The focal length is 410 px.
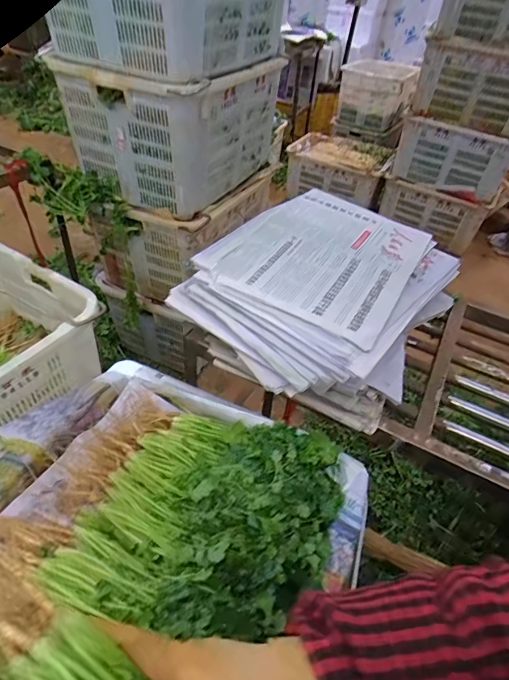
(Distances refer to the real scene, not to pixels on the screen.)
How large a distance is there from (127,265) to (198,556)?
120.2 centimetres

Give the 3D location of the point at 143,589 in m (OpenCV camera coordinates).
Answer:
(-0.114, 0.257, 0.416)

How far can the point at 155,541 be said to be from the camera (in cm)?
45.5

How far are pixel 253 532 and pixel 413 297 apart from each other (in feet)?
1.51

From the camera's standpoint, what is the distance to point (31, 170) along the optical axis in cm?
128.2

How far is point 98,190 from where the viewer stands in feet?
4.14

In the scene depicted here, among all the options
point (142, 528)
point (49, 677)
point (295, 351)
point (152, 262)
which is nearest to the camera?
point (49, 677)

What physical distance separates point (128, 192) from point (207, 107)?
363 mm

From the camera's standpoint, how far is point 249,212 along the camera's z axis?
156.1 centimetres

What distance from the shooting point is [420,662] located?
0.24m

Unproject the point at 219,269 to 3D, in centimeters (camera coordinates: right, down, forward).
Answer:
(-5.5, -11.3, 65.3)

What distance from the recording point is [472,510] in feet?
4.43

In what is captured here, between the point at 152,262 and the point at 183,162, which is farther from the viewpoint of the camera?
the point at 152,262

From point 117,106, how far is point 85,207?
335mm

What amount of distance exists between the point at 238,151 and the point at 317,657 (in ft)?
4.70

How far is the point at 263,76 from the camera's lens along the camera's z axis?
1.34 m

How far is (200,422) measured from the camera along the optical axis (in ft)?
1.95

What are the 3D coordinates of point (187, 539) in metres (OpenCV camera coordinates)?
(-0.074, 0.222, 0.449)

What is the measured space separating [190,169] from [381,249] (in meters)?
0.66

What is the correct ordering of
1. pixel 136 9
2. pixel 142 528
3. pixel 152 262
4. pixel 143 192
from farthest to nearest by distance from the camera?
pixel 152 262
pixel 143 192
pixel 136 9
pixel 142 528

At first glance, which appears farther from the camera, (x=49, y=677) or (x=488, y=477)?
(x=488, y=477)

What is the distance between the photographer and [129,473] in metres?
0.52

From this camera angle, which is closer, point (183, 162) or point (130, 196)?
point (183, 162)
